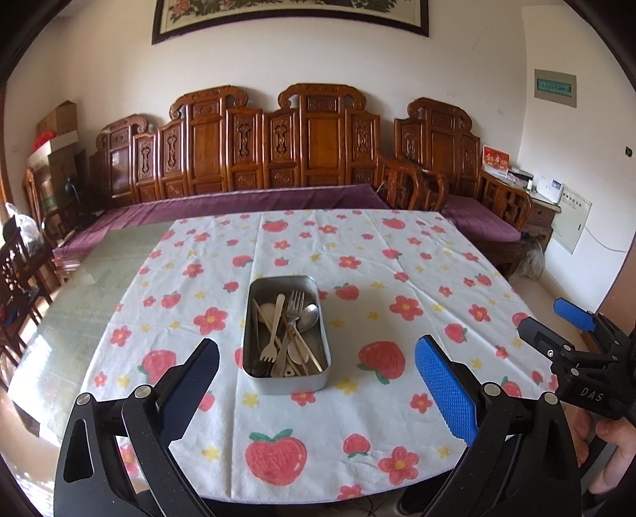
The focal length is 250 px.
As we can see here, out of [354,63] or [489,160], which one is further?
[489,160]

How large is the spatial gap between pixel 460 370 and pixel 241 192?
143.2 centimetres

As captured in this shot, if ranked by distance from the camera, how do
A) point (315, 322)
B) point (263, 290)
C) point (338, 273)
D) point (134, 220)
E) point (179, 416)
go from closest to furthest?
point (179, 416), point (315, 322), point (263, 290), point (338, 273), point (134, 220)

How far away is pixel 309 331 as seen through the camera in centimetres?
42.4

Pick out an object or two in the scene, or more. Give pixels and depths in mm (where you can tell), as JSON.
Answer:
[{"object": "tablecloth", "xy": [398, 278], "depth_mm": 549}, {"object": "pale plastic fork", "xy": [274, 334], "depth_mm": 388}, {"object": "metal spoon", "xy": [309, 317], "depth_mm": 418}, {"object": "metal tin", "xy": [254, 376]}]

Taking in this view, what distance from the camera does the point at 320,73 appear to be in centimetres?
112.3

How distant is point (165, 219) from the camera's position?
1.06m

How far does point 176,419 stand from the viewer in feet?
0.22

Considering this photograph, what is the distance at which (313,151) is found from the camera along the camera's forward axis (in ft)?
4.37

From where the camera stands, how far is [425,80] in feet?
3.76

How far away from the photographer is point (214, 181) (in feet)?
4.40

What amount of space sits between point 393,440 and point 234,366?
0.27 metres

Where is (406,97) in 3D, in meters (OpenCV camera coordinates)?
(0.577, -1.130, 1.224)

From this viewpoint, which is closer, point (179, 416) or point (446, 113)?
point (179, 416)

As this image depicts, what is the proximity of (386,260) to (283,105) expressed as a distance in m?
1.18

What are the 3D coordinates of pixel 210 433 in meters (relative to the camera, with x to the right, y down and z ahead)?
(-0.151, 0.228, 0.262)

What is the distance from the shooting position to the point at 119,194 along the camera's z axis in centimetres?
126.2

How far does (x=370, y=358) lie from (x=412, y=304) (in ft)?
0.55
